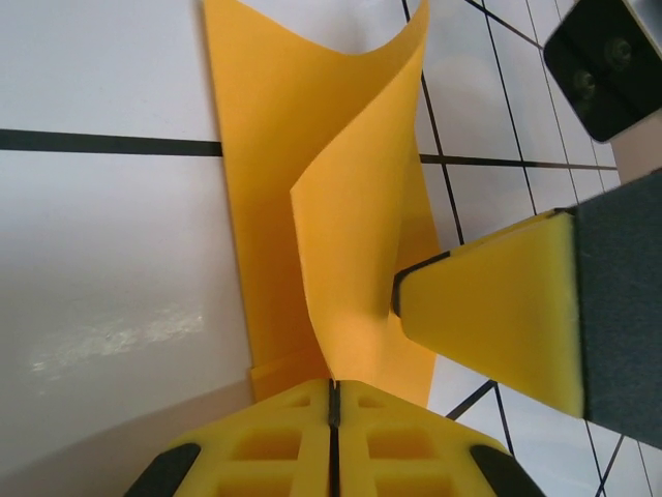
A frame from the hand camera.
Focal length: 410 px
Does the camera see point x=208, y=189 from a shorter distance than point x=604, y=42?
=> yes
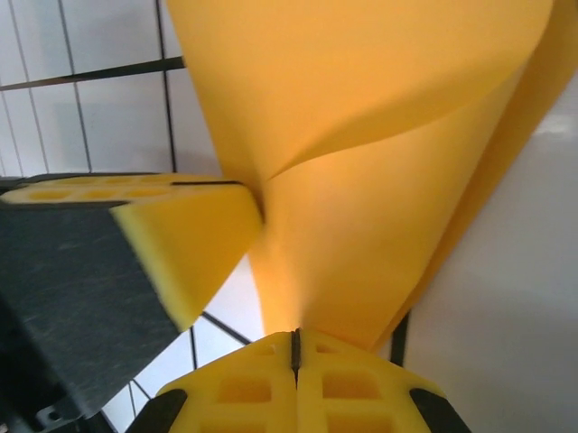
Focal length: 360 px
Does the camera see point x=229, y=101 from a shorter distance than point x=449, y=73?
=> no
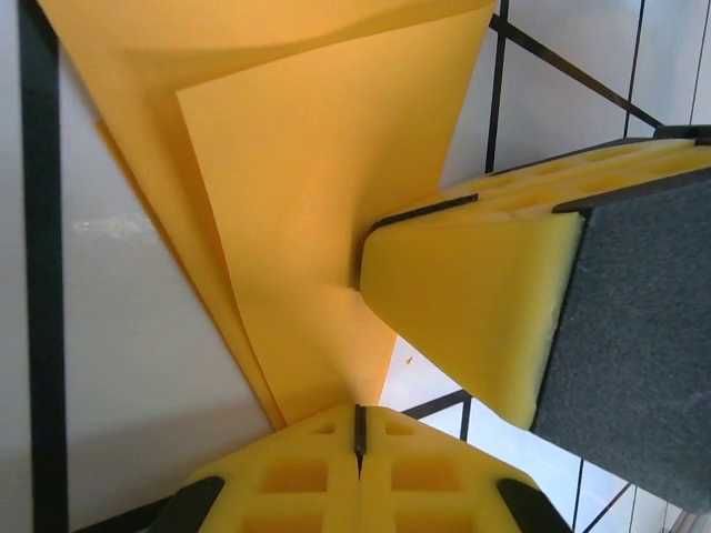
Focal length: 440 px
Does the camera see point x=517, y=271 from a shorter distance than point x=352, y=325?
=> yes
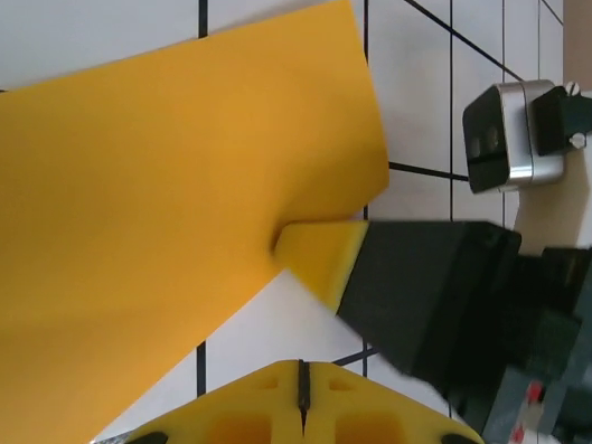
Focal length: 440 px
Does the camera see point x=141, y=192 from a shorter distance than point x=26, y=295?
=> no
